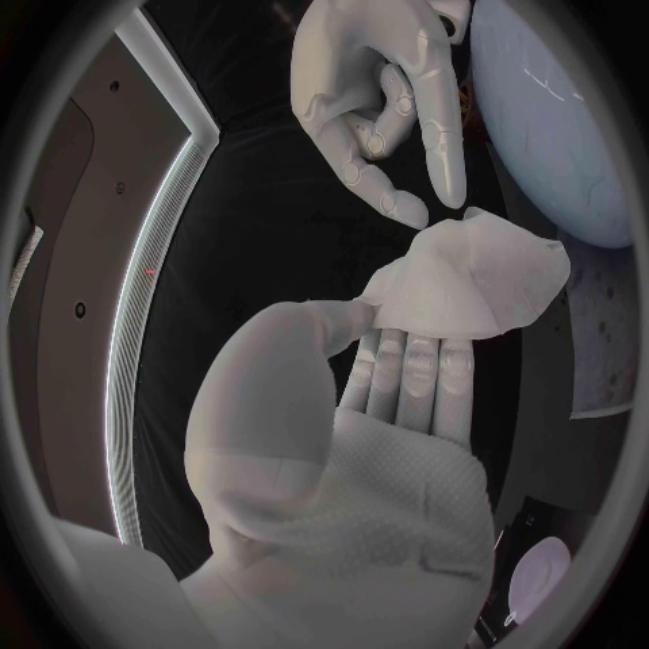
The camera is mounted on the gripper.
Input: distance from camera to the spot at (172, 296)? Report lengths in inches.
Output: 32.7 in
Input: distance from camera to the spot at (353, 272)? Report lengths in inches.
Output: 23.9 in
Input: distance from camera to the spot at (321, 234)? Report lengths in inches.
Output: 26.2 in
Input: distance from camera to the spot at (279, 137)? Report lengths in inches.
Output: 33.9 in
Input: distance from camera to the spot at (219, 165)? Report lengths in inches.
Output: 38.3 in
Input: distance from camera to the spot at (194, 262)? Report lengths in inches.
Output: 32.6 in
